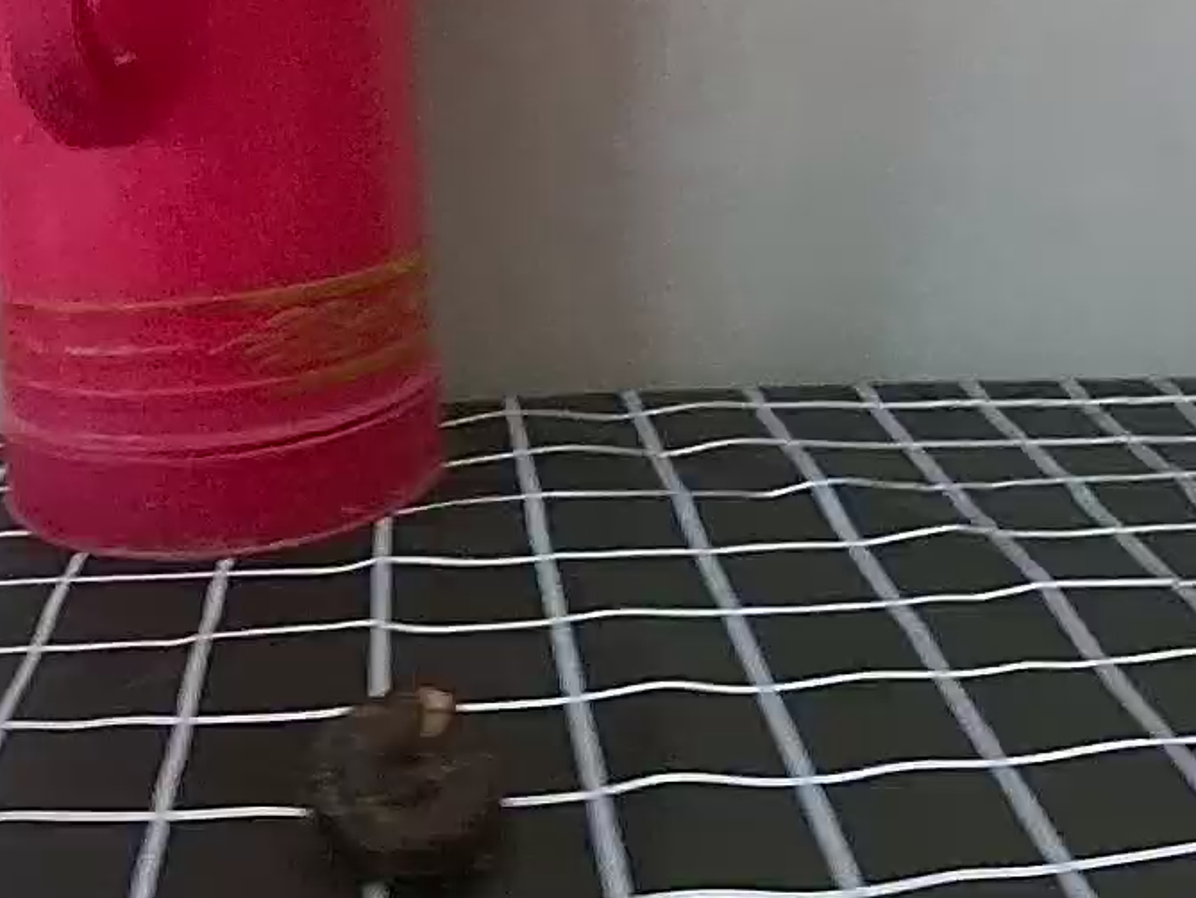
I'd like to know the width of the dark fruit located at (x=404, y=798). 0.033 m.
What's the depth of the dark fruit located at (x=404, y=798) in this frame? 0.246 m.
